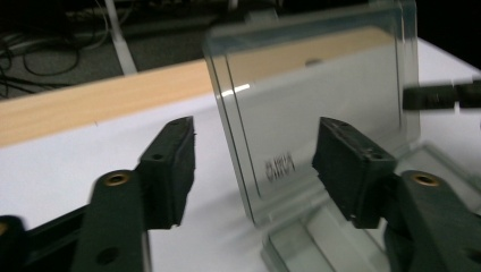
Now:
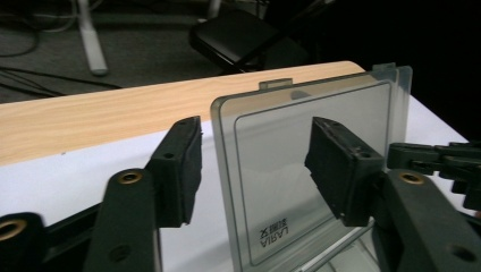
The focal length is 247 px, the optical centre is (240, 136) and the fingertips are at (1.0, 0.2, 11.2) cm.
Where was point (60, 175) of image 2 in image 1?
[95, 141]
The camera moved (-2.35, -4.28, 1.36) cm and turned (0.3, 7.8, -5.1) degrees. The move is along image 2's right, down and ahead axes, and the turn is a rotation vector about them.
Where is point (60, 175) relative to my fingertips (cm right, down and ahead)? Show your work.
Match in image 1: (95, 141)
Lens distortion: small
With the camera's turn undone = (95, 141) rotated by (-0.3, -7.8, 5.1) degrees = (46, 127)
Parallax in y = 127 - 175 = -48 px
Pixels from centre = 127 - 136 = -9 px
Depth = (focal length × move down - pixels from centre × move ahead) / parallax = (247 × (-4.28) - (-9) × 1.36) / (-48) = (-1057.16 - (-12.24)) / (-48) = -1044.92 / (-48) = 21.8 cm
Right of the camera = (x - centre x) × depth / focal length = (60 - 240) × 21.8 / 247 = -15.9 cm
Down from the camera = (y - centre y) × depth / focal length = (175 - 136) × 21.8 / 247 = 3.4 cm
From the fingertips = (right, down, depth) - fingertips = (-15.9, 3.4, 21.8) - (1.0, 0.2, 11.2) = (-16.9, 3.2, 10.6) cm
Between the fingers? no
